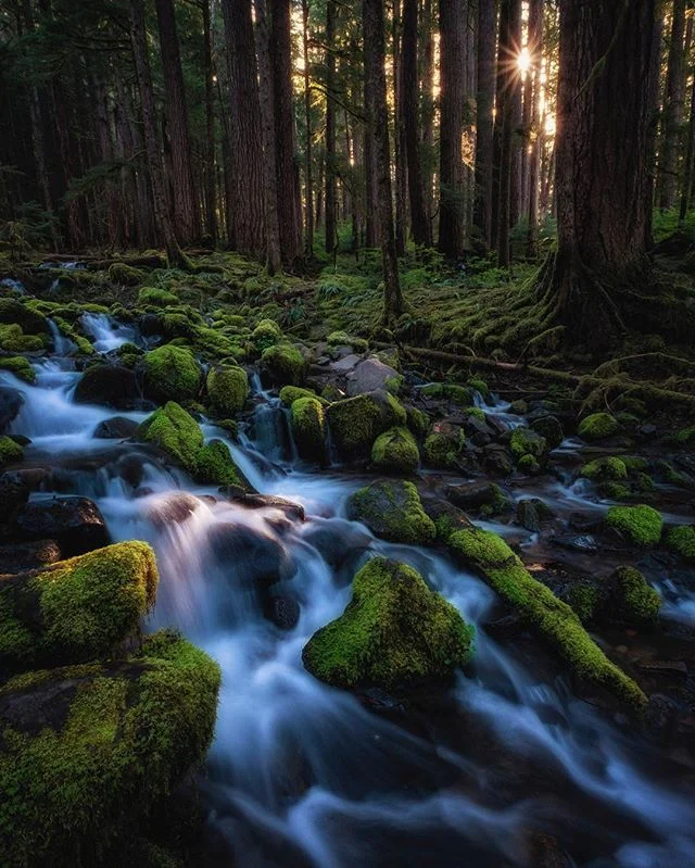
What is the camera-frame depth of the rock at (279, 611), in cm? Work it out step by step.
Edges: (263, 613), (300, 613)
Actual span parallel to the image plane ≈ 27.4 cm
Span in the image = 300 - 263 = 37 px
Focal length ≈ 550 px
Distance from the camera = focal length · actual span / span in the image = 550 · 27.4 / 37 = 407.3 cm
